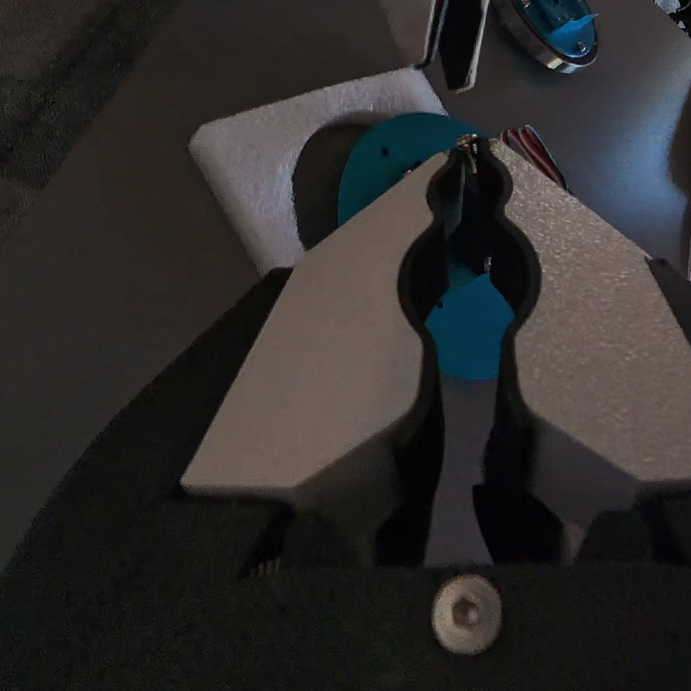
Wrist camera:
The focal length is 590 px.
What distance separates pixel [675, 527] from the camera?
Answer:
Around 2.4 inches.
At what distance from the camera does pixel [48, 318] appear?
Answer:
Around 7.3 inches.
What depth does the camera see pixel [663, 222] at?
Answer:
Around 14.2 inches.
